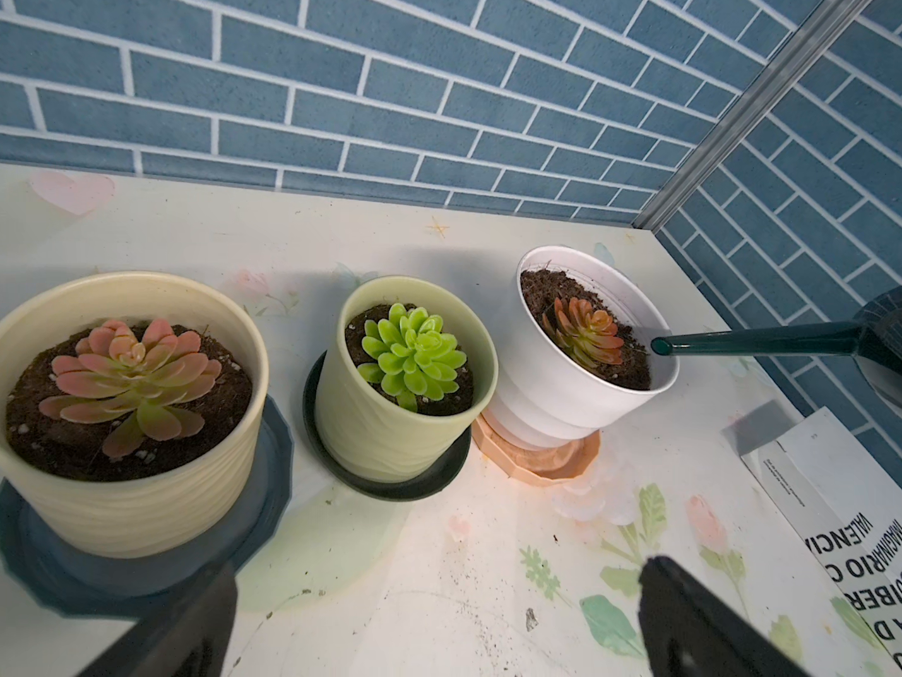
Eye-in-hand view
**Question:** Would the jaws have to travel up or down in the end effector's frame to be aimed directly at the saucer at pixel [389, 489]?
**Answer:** down

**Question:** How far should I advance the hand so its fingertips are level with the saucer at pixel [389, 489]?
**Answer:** approximately 142mm

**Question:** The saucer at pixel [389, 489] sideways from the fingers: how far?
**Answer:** left: 32mm

